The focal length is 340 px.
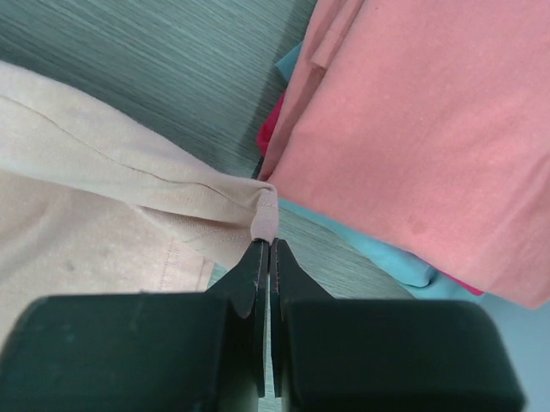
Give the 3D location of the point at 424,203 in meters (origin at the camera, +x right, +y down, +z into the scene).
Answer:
(0.093, -0.001, 0.208)

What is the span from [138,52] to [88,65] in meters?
0.03

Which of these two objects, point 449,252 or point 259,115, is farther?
point 259,115

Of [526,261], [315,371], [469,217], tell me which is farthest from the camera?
[526,261]

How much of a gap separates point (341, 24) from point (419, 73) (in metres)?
0.05

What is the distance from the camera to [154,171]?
7.34 inches

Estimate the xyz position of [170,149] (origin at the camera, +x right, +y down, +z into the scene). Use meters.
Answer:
(-0.059, -0.032, 0.189)

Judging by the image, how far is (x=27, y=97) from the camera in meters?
0.17

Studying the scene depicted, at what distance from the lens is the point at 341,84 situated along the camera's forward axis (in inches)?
7.63

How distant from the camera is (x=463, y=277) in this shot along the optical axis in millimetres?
231

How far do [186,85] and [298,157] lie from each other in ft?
0.33

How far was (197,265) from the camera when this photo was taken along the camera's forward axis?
252 millimetres

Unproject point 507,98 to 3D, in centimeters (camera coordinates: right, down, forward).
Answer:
(14.4, -6.6, 20.6)

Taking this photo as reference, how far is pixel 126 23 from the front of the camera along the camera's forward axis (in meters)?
0.21

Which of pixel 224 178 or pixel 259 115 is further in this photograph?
pixel 259 115

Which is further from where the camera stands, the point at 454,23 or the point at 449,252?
the point at 449,252

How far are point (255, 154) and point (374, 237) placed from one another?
0.344ft

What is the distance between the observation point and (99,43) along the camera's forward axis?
21.3cm

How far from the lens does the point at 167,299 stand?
0.114ft

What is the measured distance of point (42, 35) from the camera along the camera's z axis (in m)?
0.20

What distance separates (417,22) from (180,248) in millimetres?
210

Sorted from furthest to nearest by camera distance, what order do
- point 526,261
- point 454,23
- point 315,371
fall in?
point 526,261, point 454,23, point 315,371

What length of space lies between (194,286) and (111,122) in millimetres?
132
